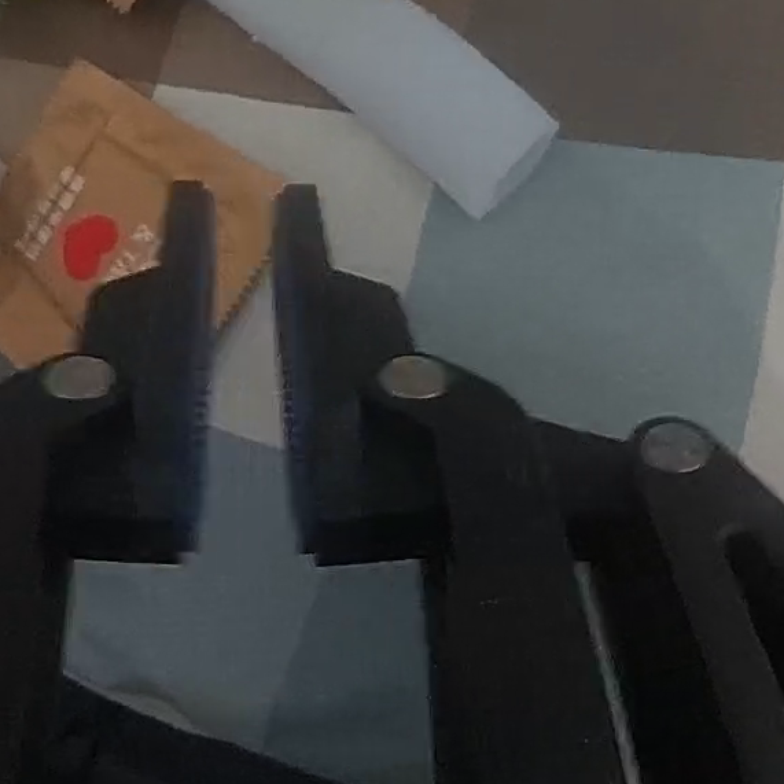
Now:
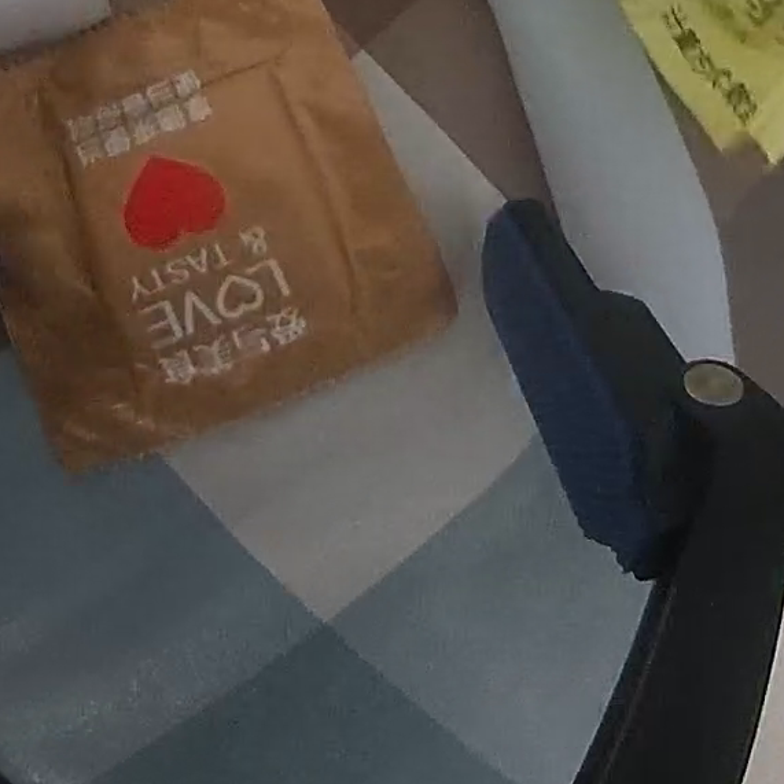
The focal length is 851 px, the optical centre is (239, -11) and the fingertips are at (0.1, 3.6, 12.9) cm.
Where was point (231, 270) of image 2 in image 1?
[137, 260]
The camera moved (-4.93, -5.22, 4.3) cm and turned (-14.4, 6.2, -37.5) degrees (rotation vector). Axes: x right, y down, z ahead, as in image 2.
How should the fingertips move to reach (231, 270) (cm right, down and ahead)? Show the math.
In image 1: (137, 260)
Lens distortion: small
Corrected for the turn = (137, 260) rotated by (14.4, -6.2, 37.5) degrees = (-24, -89)
Disparity in y = -89 - 270 = -359 px
Pixels from centre = -89 - (-11) = -78 px
Depth = (focal length · move down - pixels from centre · move ahead) / disparity = (851 · (-5.22) - (-78) · 4.3) / (-359) = (-4442.22 - (-335.4)) / (-359) = -4106.82 / (-359) = 11.4 cm
Right of the camera = (x - centre x) · depth / focal length = (231 - 239) · 11.4 / 851 = -0.1 cm
Down from the camera = (y - centre y) · depth / focal length = (270 - (-11)) · 11.4 / 851 = 3.8 cm
Offset = (right, down, depth) - fingertips = (-0.1, 3.8, 11.4) - (0.1, 3.6, 12.9) = (-0.2, 0.2, -1.5) cm
Between the fingers? yes
